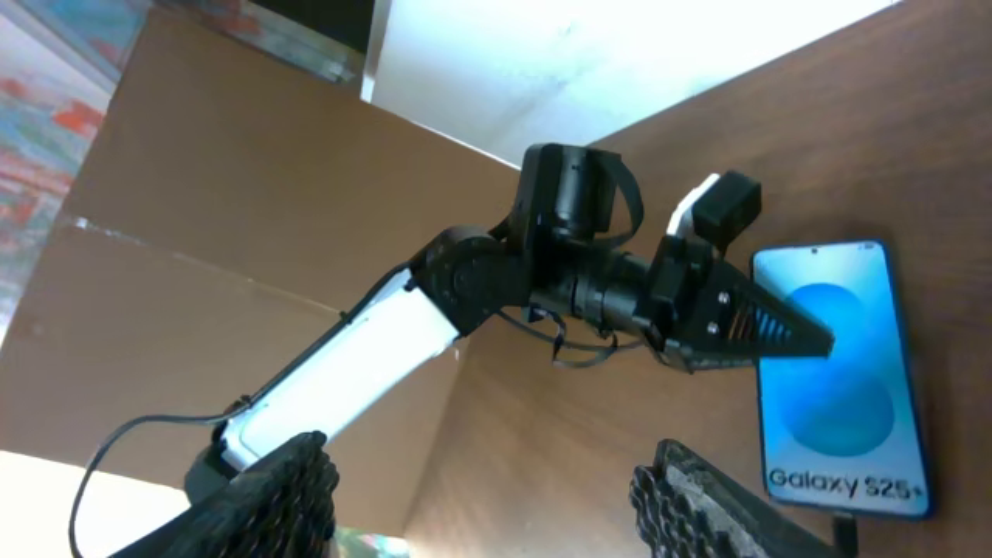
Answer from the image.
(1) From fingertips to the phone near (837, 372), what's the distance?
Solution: roughly 29.6 cm
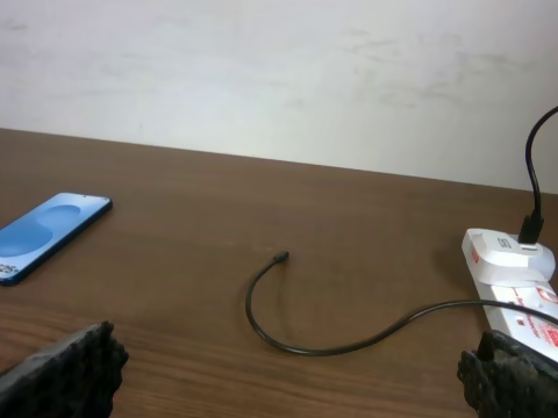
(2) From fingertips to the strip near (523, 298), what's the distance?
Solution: roughly 30.9 cm
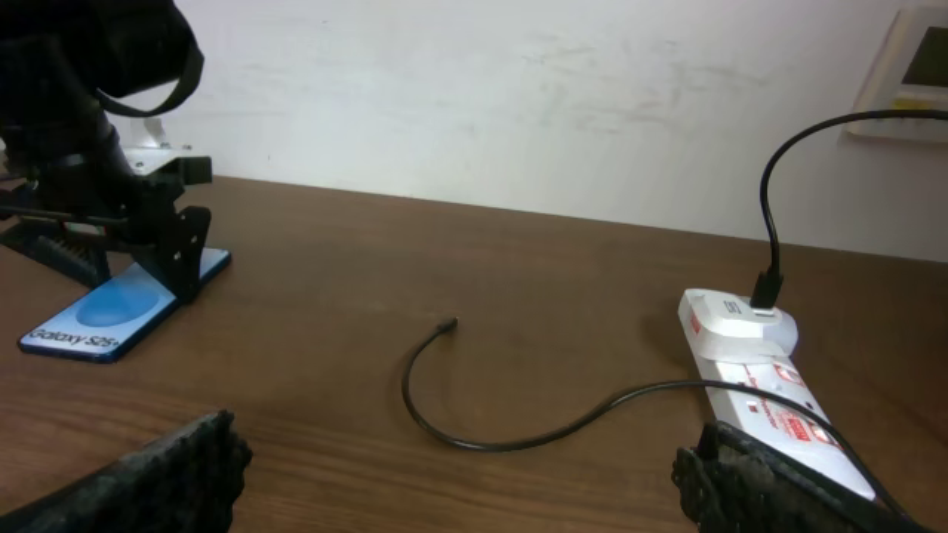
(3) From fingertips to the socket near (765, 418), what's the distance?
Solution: roughly 28.3 cm
